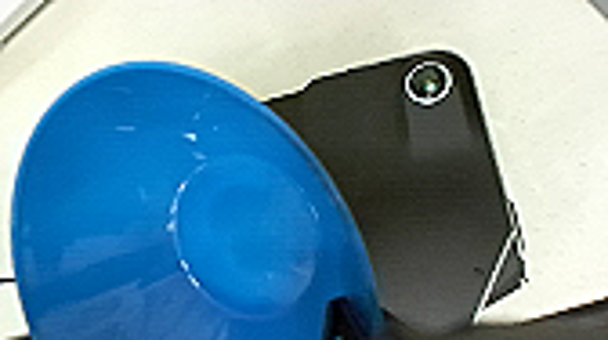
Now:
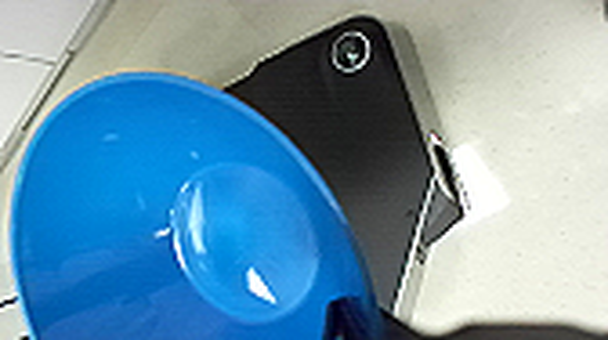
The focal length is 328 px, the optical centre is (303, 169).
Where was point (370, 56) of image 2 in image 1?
[450, 90]
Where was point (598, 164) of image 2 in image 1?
out of view
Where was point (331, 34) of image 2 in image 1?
[408, 62]
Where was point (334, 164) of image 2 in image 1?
[391, 200]
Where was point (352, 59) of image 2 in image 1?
[430, 91]
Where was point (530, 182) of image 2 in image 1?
[568, 262]
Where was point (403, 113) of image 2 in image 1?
[481, 157]
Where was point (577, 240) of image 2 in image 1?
out of view
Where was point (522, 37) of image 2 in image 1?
[573, 112]
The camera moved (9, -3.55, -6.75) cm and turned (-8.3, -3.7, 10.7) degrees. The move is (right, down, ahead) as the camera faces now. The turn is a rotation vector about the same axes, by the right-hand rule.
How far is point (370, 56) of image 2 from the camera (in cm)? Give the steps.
In image 1: (450, 90)
Lens distortion: small
With the camera's turn undone = (450, 90) rotated by (8.3, 3.7, -10.7) degrees = (461, 3)
Shift in x = 461 − 370 = 91 px
Pixels from centre = 461 − 303 = 158 px
Depth = (focal length × move right − pixels from centre × move ahead) / shift = (328 × 9 − 158 × (-6.75)) / 91 = (2952 − (-1066.5)) / 91 = 4018.5 / 91 = 44.2 cm
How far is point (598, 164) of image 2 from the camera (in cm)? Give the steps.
In image 1: out of view, so can't triangulate
Depth ≈ 58.7 cm
